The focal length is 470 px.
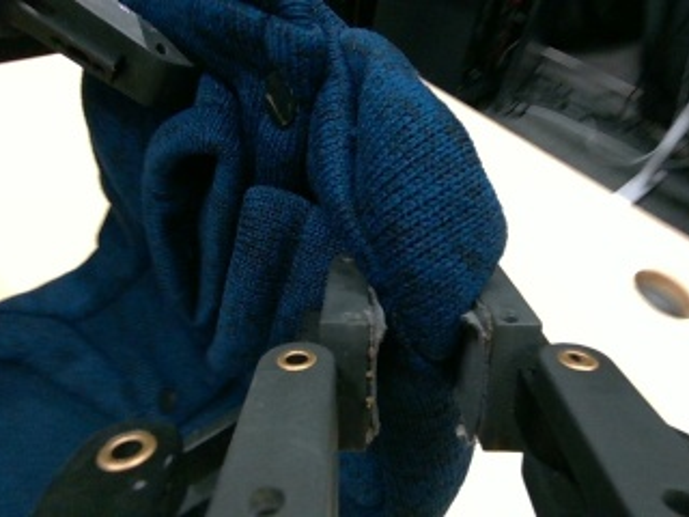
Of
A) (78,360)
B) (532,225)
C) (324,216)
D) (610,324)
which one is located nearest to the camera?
(324,216)

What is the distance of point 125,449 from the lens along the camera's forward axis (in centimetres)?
6.0

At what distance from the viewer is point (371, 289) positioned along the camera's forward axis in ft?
0.295

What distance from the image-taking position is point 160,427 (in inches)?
2.45

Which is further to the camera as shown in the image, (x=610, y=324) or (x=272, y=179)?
(x=610, y=324)

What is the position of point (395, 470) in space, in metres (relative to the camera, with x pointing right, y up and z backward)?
(0.011, -0.046, -0.102)

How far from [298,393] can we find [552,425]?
3.5cm

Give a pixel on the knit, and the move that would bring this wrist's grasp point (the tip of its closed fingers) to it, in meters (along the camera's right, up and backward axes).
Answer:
(377, 151), offset (-0.009, 0.026, 0.025)

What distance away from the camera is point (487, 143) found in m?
0.459

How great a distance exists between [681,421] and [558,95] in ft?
6.475

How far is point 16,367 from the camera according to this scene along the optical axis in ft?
0.745

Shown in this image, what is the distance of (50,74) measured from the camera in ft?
1.464

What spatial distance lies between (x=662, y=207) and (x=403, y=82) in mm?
1760

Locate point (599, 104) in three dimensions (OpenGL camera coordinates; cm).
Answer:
(105.4, 63.6, -186.6)

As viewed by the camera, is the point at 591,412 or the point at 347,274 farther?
the point at 347,274

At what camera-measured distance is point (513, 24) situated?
5.423ft

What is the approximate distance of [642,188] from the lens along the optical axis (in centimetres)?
151.9

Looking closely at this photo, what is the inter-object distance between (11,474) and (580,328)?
0.324 m
